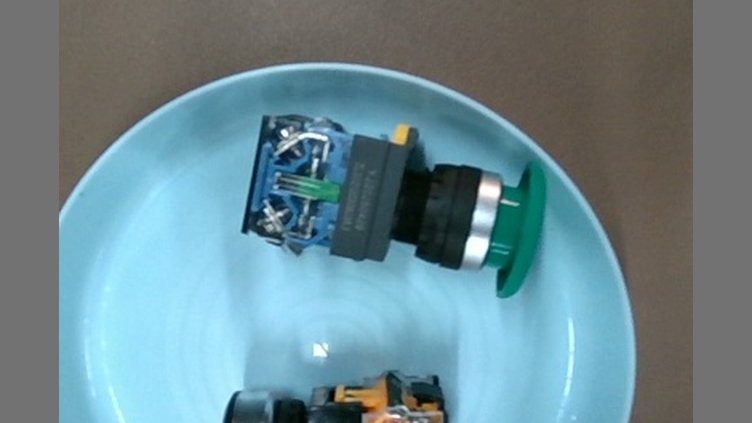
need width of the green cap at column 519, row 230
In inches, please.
0.5 inches
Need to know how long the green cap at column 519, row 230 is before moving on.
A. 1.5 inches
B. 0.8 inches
A. 1.5 inches
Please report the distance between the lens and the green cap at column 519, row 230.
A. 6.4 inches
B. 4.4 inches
A. 6.4 inches
